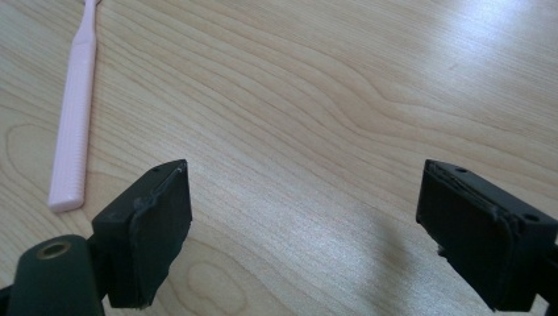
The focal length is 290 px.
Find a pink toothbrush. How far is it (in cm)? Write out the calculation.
Pixel: (70, 156)
Edges: (62, 104), (89, 107)
Span in pixels = √((89 - 62)² + (107 - 104)²) = 27 px
Actual span ≈ 1.3 cm
Distance = focal length × actual span / span in pixels = 290 × 1.3 / 27 = 14.0 cm
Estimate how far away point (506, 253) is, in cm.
6.1
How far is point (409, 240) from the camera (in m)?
0.114
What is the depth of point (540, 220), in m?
0.058
